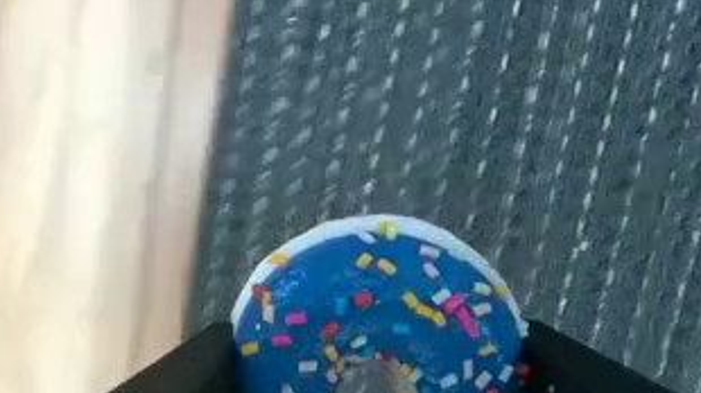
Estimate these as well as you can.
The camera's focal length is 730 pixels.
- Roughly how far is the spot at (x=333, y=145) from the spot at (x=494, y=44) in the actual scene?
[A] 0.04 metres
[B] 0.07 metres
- A
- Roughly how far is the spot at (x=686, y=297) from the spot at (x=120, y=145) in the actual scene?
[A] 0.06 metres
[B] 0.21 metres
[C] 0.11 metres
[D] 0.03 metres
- C
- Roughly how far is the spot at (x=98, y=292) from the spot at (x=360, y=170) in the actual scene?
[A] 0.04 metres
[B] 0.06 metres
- B
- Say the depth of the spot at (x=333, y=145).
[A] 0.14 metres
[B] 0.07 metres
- A
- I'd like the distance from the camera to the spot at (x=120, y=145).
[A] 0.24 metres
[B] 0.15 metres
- B
